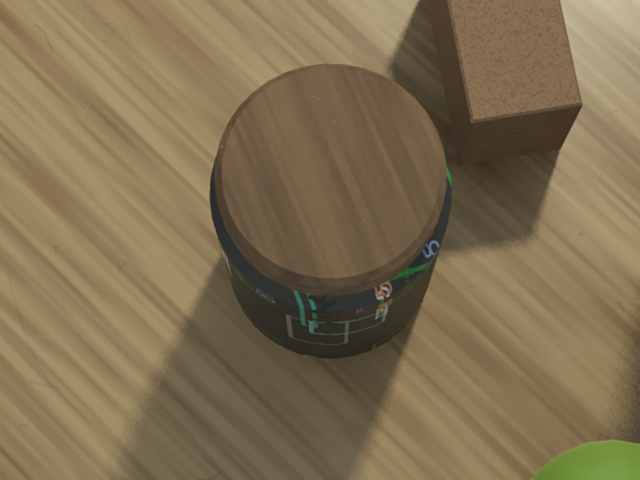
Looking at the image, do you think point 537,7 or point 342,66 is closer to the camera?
point 342,66

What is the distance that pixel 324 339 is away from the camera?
0.455 meters

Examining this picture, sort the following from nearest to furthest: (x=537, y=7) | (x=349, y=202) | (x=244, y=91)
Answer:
(x=349, y=202)
(x=537, y=7)
(x=244, y=91)

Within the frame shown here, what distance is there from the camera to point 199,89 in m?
0.516

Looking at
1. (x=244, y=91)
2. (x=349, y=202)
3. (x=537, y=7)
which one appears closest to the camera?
(x=349, y=202)

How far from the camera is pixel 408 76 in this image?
20.36 inches

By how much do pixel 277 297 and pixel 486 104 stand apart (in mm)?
99

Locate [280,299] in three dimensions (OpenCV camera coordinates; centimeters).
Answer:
(-1.0, 1.6, 41.1)

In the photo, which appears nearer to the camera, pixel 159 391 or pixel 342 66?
pixel 342 66

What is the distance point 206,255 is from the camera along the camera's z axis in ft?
1.651

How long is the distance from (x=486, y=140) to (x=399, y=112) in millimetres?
89

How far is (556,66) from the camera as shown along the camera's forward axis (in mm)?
468

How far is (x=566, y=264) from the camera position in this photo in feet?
1.647

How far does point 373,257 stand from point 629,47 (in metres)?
0.169

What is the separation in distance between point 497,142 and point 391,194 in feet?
0.334

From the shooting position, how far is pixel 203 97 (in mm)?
516

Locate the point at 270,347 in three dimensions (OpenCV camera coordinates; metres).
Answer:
(-0.016, 0.034, 0.496)

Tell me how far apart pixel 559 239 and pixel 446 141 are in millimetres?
49

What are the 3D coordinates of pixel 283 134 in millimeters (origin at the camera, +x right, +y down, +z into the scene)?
(-9, -27, 401)

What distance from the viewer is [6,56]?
0.519 m

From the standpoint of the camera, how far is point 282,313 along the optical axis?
430 mm

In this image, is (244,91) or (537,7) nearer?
(537,7)

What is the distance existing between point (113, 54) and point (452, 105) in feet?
0.378
